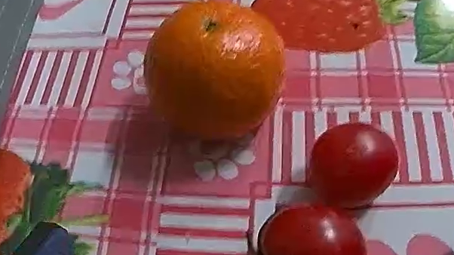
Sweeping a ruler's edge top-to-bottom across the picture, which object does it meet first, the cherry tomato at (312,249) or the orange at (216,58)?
the orange
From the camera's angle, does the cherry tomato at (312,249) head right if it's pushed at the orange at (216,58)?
no
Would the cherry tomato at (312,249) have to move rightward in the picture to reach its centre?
no
